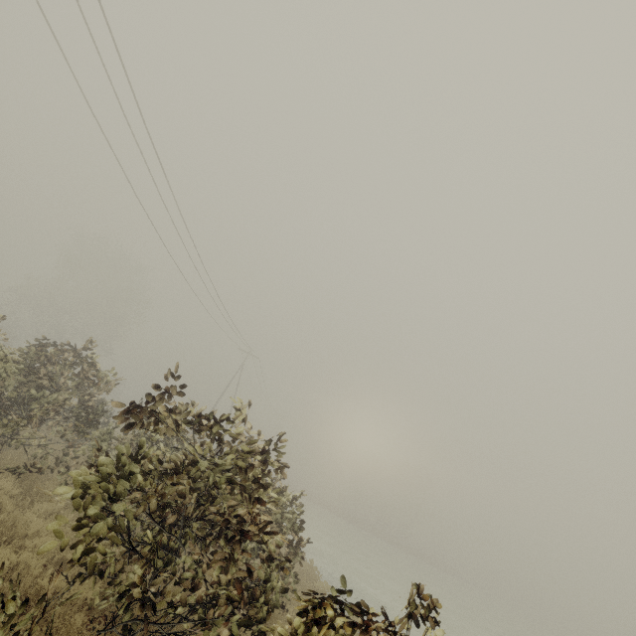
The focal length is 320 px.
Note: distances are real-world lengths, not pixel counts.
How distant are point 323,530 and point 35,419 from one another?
30.5 m

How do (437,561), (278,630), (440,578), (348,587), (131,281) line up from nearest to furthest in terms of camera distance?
(278,630)
(348,587)
(440,578)
(131,281)
(437,561)

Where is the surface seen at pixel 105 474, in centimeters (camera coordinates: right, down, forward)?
(-246, 181, 369)

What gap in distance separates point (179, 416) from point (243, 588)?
2351 mm

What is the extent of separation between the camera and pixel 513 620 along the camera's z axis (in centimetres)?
3494

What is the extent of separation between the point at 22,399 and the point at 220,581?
8.27 meters

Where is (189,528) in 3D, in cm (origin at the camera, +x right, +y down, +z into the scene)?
(-190, 310, 469)

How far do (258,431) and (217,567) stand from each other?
217 cm

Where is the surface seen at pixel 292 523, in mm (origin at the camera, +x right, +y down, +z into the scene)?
(-589, 4769, 7391)

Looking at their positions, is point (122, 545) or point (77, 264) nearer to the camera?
point (122, 545)

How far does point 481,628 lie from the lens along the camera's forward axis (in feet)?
78.3

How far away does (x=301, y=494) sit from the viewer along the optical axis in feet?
27.5

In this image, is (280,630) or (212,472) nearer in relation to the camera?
(280,630)

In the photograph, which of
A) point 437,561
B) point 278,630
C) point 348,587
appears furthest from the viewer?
point 437,561

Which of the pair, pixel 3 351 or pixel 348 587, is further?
pixel 348 587

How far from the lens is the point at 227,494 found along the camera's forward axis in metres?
5.23
